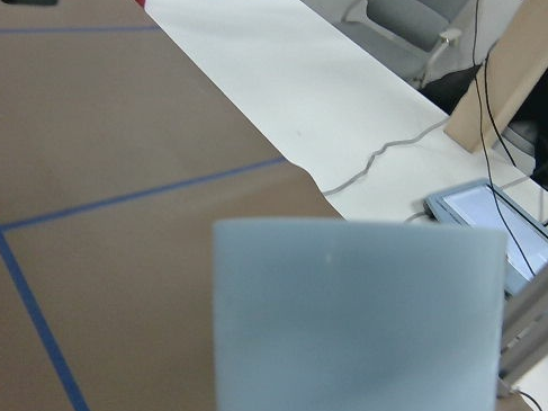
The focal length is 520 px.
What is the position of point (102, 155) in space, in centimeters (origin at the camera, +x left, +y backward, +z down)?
(21.8, -67.3, -6.4)

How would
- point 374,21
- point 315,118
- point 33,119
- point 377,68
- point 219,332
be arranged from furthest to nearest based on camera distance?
1. point 374,21
2. point 377,68
3. point 315,118
4. point 33,119
5. point 219,332

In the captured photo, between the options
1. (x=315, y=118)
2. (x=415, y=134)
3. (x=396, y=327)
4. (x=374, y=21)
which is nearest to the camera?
(x=396, y=327)

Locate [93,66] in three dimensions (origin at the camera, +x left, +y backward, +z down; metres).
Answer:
(0.279, -0.814, -0.216)

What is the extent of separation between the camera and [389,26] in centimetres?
251.2

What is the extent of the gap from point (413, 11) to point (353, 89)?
1.387 metres

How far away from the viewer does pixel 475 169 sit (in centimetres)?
115.4

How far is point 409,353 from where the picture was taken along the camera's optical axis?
135 mm

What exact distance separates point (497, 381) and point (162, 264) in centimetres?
38.5

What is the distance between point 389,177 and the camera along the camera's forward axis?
1.031 metres

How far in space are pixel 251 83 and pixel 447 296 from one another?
1.048m

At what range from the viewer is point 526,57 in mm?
1065

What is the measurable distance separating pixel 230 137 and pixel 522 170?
86.7cm

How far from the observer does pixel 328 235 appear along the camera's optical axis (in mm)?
150

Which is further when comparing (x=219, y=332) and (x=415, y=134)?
(x=415, y=134)

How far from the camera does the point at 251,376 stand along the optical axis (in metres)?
0.146

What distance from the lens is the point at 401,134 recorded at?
1174mm

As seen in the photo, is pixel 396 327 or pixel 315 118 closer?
pixel 396 327

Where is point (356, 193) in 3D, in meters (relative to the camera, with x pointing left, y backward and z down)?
(-0.153, -0.960, -0.023)

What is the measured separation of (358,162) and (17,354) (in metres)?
0.725

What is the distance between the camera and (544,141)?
138.7 centimetres

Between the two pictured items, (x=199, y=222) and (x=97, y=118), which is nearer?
(x=199, y=222)

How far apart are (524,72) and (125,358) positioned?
987mm
